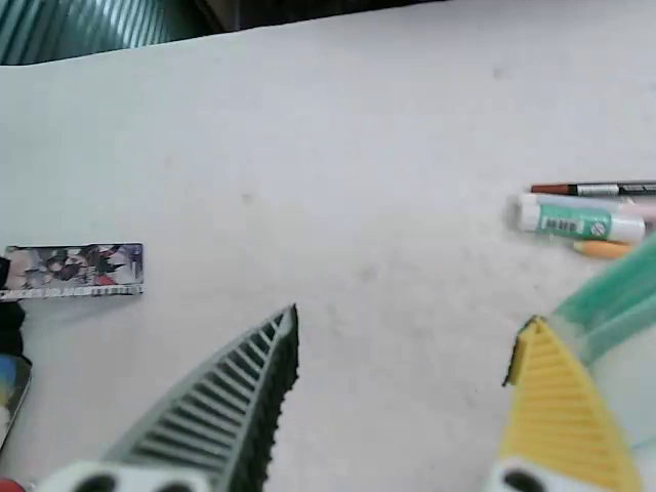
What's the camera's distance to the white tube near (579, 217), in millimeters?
331
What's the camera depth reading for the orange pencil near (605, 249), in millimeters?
322
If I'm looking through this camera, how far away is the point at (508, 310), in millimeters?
321
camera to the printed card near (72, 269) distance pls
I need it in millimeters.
377
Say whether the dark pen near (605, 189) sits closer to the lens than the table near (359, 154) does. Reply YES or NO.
YES
